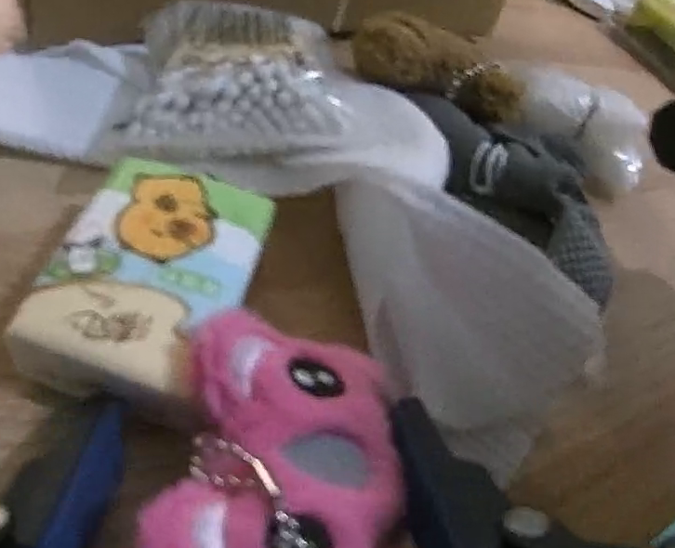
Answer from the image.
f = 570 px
[INFO] the point at column 255, row 47 depth value: 17 centimeters
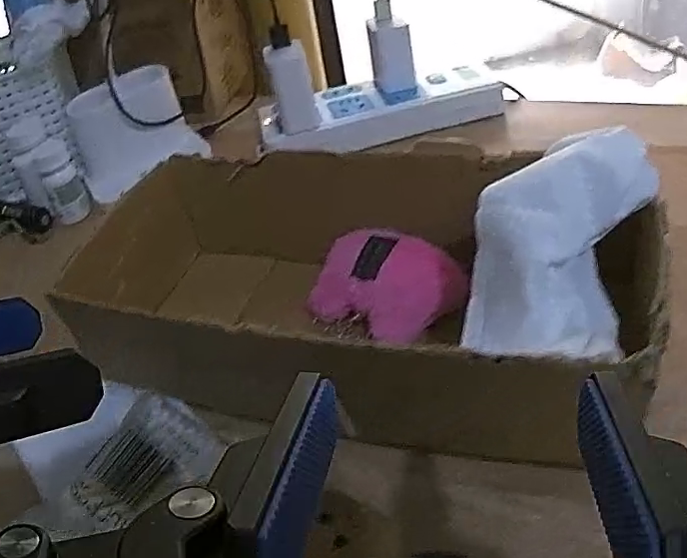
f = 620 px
[INFO] the point at column 270, row 58 depth value: 41 centimeters
